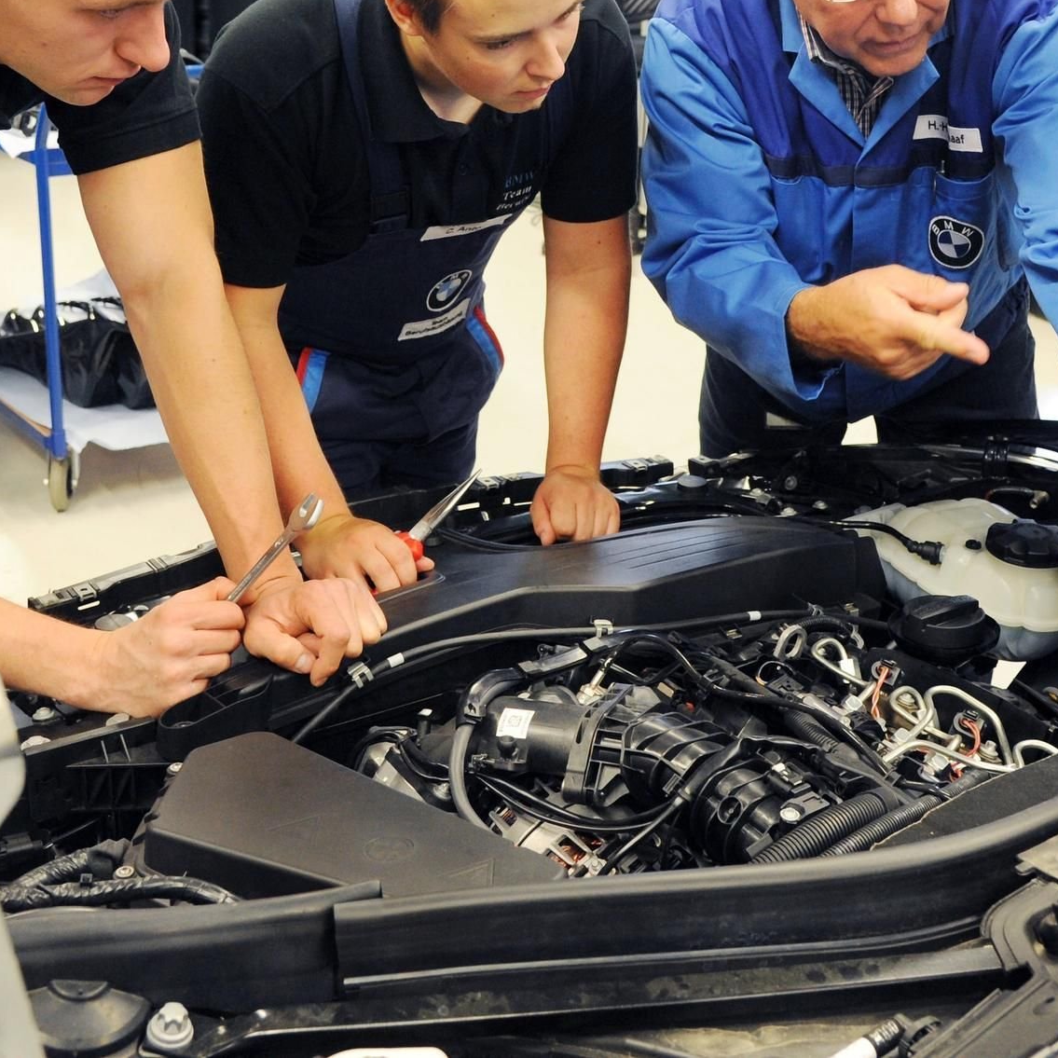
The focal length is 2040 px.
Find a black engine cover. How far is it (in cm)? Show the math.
Position in the image: (318, 830)
Edge pixels: (158, 803), (562, 872)
Span in pixels = √((562 - 158)² + (872 - 803)²) = 410 px
True span ≈ 24.9 cm
Depth = focal length × true span / span in pixels = 2040 × 24.9 / 410 = 123.9 cm
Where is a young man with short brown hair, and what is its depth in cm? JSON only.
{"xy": [424, 189], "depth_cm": 174.7}
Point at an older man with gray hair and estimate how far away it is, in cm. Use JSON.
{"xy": [917, 180], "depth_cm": 180.3}
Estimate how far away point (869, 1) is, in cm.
160.6
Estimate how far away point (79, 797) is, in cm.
134.0
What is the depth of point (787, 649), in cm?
148.9
